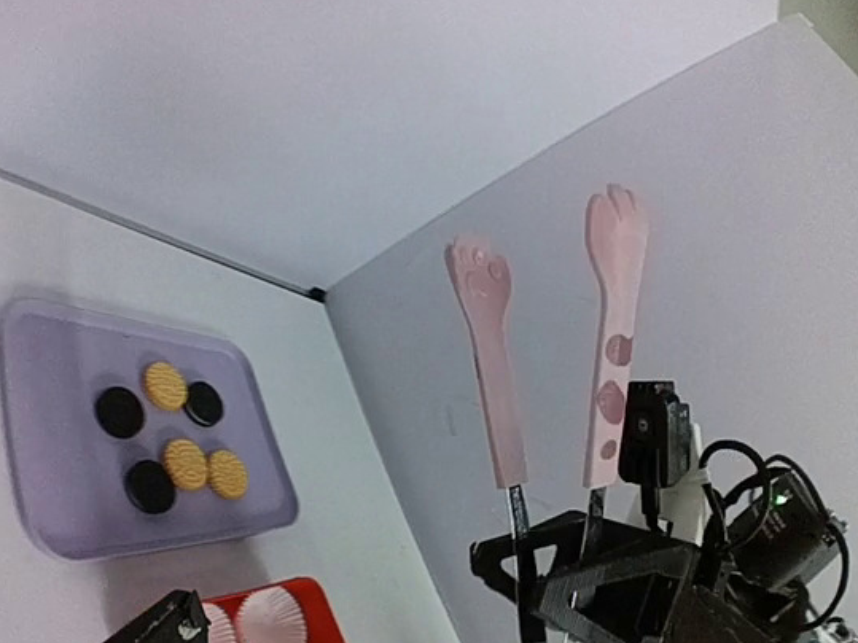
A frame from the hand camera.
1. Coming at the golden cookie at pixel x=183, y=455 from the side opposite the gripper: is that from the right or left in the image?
left
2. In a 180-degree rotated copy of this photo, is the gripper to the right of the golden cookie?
no
